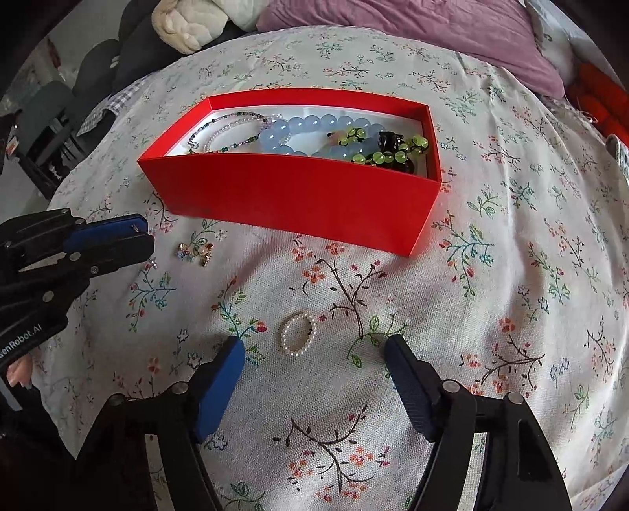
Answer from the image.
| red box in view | Yep. |
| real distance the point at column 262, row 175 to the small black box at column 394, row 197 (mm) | Not found. |
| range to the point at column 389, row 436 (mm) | 92 |
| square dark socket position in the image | Not in this picture. |
